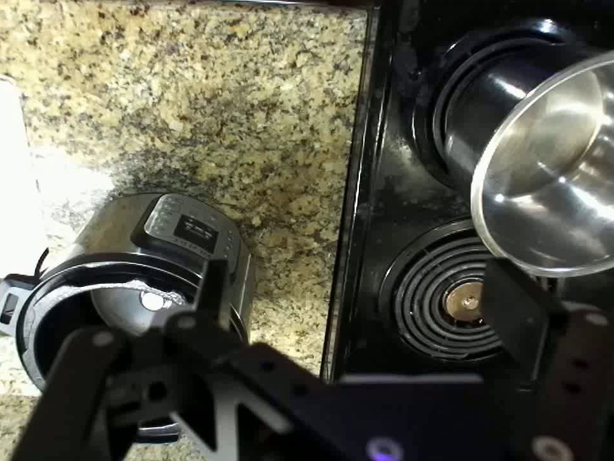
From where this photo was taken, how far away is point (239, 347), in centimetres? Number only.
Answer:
9.8
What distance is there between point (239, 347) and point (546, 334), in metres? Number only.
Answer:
0.084
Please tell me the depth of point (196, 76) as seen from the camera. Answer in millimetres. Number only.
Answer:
526
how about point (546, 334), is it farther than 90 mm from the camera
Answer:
yes
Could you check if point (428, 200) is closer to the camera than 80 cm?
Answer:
yes
